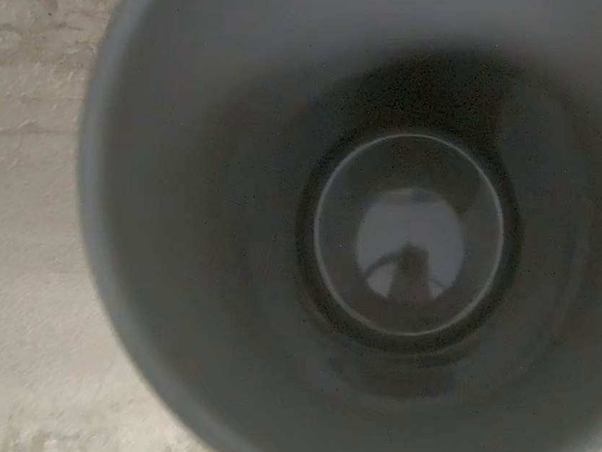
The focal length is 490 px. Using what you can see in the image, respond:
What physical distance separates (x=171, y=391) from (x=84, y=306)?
141 mm

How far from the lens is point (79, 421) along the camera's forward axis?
18.6cm

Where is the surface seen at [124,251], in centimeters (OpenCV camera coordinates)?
(-2.0, 0.3, 6.6)

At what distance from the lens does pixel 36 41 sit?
0.669ft

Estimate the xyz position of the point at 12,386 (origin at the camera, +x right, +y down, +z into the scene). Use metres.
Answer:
(-0.091, 0.050, 0.193)

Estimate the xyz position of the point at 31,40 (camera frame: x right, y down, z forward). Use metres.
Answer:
(-0.092, -0.062, 0.204)

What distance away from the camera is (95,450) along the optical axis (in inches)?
7.25

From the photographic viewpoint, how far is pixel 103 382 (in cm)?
18.6

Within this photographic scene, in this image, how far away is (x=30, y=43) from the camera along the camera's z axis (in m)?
0.205

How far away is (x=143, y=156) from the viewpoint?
0.072m

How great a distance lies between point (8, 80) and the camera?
0.205 m

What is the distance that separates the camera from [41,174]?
0.651ft

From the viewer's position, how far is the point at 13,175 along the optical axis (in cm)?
20.0
